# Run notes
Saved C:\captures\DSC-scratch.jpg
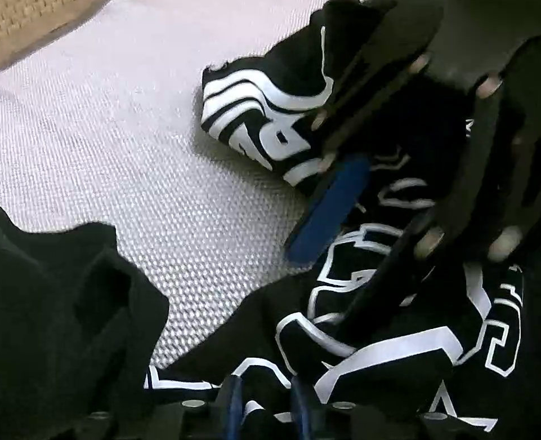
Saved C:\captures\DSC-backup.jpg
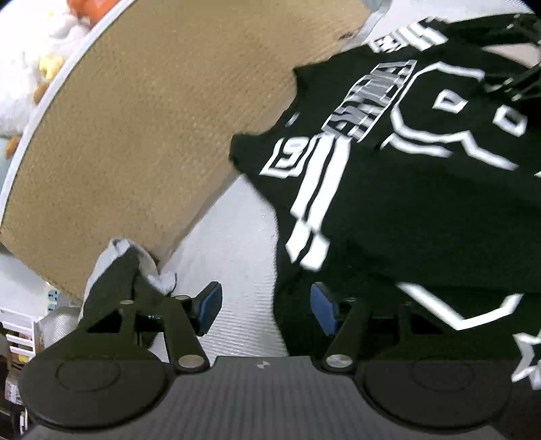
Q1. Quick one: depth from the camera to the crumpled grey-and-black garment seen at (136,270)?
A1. 0.368m

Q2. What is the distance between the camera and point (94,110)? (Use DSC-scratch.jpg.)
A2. 0.299m

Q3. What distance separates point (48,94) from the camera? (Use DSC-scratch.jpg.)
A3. 0.318m

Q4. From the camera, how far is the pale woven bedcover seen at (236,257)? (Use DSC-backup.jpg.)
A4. 0.335m

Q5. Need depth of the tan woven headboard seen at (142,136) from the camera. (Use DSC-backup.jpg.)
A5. 0.395m

